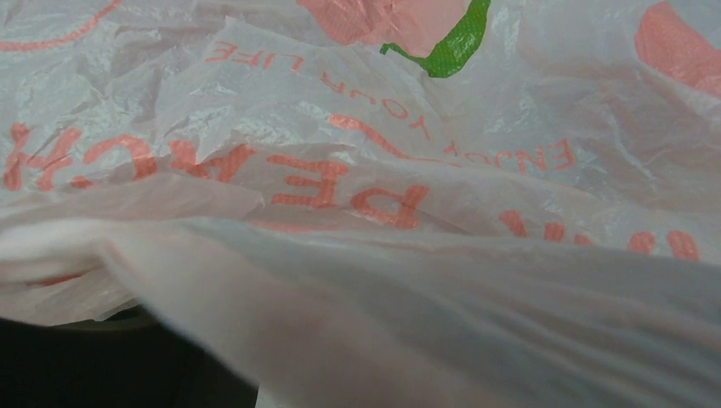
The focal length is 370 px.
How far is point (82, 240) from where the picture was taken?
0.07 m

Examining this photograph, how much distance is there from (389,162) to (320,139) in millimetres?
15

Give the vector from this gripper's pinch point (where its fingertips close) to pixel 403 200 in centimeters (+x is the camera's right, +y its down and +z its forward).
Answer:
(1.3, -1.9, -7.1)

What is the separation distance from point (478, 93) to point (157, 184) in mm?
87

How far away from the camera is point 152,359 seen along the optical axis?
0.06 metres

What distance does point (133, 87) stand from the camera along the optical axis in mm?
80

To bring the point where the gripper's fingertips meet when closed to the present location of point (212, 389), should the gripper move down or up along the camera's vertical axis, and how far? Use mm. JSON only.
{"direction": "down", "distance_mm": 24}

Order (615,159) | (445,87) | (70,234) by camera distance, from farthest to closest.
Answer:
(445,87), (615,159), (70,234)

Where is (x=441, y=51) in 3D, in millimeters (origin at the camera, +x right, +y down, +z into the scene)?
(24, -49, 120)

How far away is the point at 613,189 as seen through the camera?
85 millimetres

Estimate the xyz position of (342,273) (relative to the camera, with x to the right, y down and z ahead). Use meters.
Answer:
(-0.004, 0.012, 0.064)

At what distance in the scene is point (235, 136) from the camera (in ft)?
0.24

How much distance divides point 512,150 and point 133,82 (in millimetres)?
91

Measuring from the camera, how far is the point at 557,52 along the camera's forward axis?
0.10 metres

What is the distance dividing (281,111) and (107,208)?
38 millimetres

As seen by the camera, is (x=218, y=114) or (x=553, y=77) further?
(x=553, y=77)

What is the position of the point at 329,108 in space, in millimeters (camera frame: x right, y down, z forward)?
(-8, -21, 82)

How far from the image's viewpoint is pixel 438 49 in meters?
0.12

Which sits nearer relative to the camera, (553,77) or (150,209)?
(150,209)

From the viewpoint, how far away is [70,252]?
2.56 inches

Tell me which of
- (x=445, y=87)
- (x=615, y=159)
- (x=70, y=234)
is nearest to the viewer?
(x=70, y=234)

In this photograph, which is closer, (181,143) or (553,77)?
(181,143)

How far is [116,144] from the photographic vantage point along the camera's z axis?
7.3 cm

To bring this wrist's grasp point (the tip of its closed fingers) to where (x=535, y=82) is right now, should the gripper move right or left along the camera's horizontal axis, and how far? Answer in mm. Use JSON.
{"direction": "right", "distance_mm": 53}

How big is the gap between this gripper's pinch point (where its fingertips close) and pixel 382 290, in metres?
0.09
